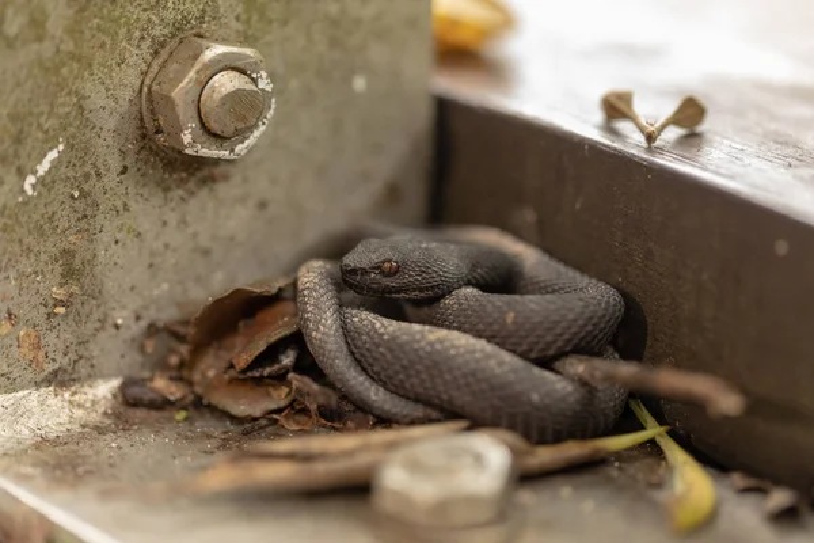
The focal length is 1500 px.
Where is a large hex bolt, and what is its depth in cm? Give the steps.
Pixel: (447, 481)
Edges: (372, 490), (516, 473)
Apparent span = √((516 - 372)² + (490 - 473)²) = 145 px
Actual span ≈ 2.8 cm
Distance from the camera = focal length × actual span / apparent span = 1500 × 2.8 / 145 = 29.0 cm
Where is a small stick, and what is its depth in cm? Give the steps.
Pixel: (657, 383)
Edges: (556, 361), (745, 402)
Apparent span = √((745 - 556)² + (402 - 361)²) = 193 px
Actual span ≈ 3.8 cm
Distance from the camera = focal length × actual span / apparent span = 1500 × 3.8 / 193 = 29.5 cm
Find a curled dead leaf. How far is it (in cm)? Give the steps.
Pixel: (235, 310)
Edges: (189, 337), (292, 277)
Apparent span = √((292 - 189)² + (337 - 277)²) = 119 px
Actual span ≈ 2.9 cm
Distance from the camera = focal length × actual span / apparent span = 1500 × 2.9 / 119 = 36.6 cm
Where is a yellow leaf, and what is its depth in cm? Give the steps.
Pixel: (684, 479)
Edges: (636, 399), (703, 524)
Apparent span = √((703 - 636)² + (524 - 399)²) = 142 px
Actual span ≈ 2.9 cm
Distance from the camera = focal length × actual span / apparent span = 1500 × 2.9 / 142 = 30.6 cm
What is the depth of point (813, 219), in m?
0.302
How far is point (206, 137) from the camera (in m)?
0.348
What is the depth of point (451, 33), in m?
0.484
